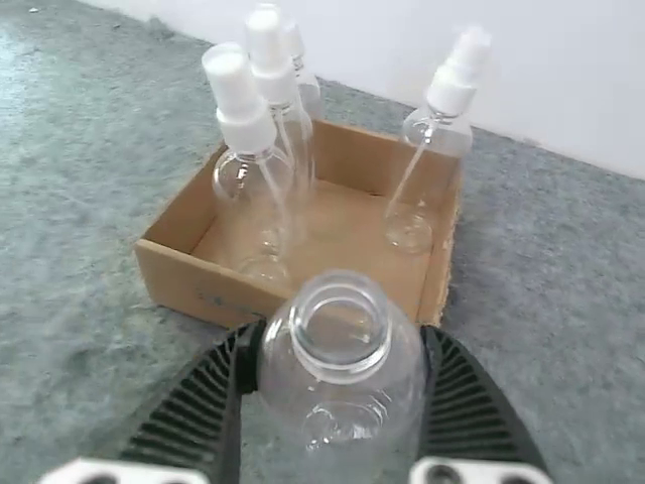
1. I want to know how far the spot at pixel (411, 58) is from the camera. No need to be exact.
0.48 m
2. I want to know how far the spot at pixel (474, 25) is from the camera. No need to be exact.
0.43 m
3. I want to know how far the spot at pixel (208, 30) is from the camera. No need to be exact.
0.59 m
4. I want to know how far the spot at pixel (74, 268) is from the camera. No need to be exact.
0.32 m
